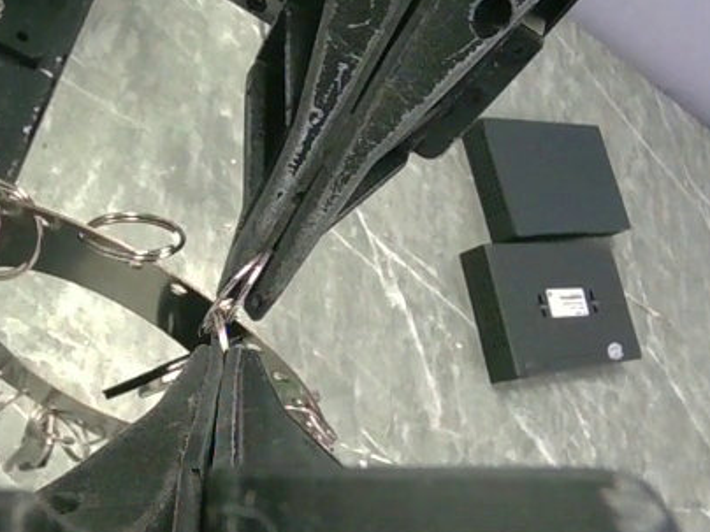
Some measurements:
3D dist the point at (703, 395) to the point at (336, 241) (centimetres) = 42
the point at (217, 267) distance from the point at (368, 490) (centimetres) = 43
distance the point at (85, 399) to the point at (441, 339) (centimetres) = 27
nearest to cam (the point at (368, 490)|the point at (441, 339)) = point at (368, 490)
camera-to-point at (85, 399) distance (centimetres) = 37
